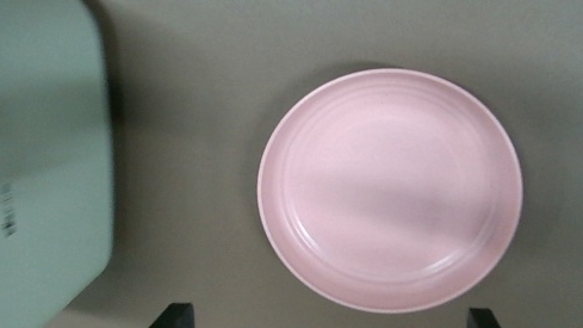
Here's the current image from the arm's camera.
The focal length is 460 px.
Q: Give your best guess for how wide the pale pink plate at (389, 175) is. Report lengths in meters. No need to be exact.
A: 0.20 m.
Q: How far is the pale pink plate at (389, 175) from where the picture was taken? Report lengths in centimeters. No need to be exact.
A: 37 cm.
